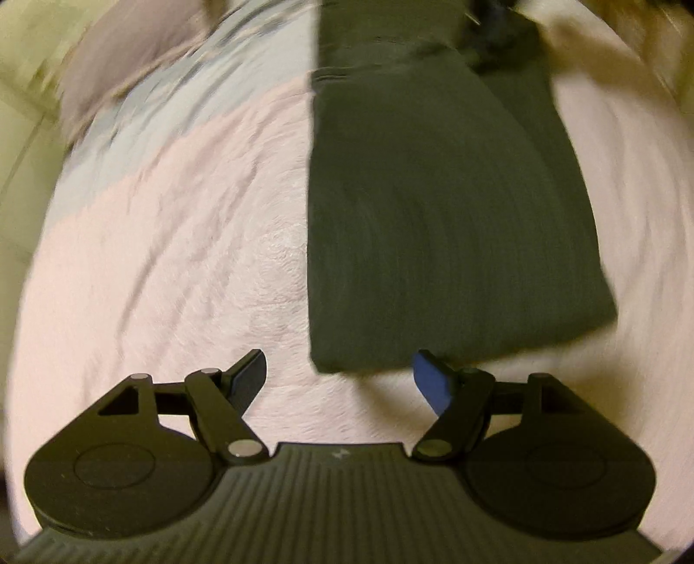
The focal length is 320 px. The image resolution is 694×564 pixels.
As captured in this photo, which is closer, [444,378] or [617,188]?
[444,378]

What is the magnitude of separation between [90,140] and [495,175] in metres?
1.063

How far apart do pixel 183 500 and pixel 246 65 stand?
22.69 inches

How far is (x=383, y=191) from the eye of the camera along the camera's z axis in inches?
9.18

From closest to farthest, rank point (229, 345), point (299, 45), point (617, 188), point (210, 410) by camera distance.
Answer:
point (210, 410) < point (617, 188) < point (229, 345) < point (299, 45)

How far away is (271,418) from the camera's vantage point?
22.5cm

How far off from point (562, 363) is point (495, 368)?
0.044m

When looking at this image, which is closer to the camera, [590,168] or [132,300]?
[590,168]

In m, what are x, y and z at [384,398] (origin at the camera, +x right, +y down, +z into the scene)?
(0.024, 0.070, 0.199)

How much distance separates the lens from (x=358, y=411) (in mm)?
203

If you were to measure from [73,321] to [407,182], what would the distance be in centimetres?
56.8

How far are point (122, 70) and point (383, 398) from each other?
39.47 inches

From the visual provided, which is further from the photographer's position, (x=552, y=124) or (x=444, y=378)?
(x=552, y=124)

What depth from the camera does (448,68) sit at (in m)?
0.244

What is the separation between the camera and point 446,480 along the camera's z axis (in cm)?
5.4

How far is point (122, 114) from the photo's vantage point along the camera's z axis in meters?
0.625

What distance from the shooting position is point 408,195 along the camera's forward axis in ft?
0.739

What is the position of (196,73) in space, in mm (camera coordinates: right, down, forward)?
(-312, -446, 510)

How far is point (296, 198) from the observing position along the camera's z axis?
27.5 cm

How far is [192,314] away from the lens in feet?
0.945

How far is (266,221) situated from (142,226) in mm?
244

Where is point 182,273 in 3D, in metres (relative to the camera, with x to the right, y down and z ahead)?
(-0.174, -0.016, 0.313)

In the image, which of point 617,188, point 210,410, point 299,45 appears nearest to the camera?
point 210,410
